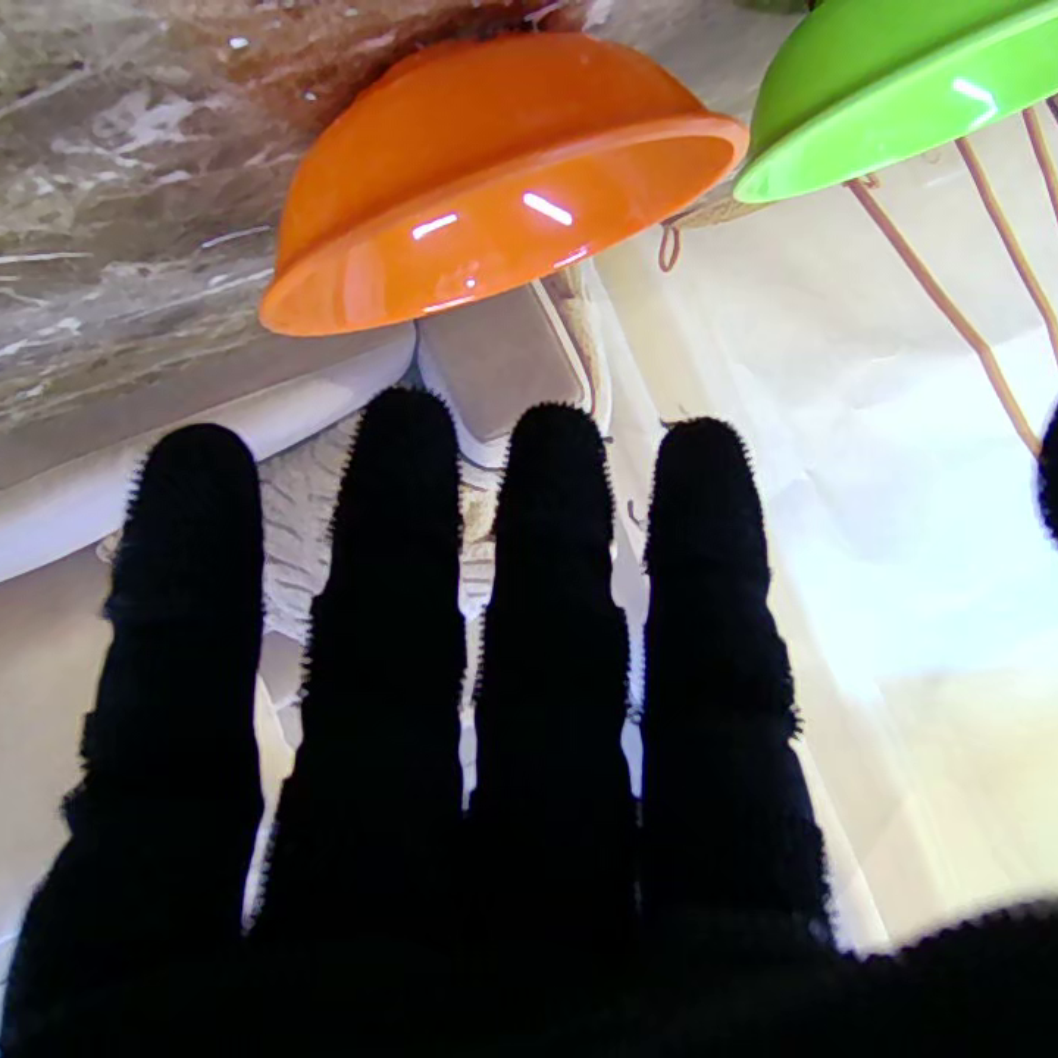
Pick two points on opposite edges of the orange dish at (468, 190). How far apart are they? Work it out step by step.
Physical span ≈ 10.6 cm
Edge pixels: (276, 246), (682, 84)
Span in the image = √((682 − 276)² + (246 − 84)²) = 437 px
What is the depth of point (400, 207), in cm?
17.6
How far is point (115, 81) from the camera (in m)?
0.175
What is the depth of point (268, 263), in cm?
34.0
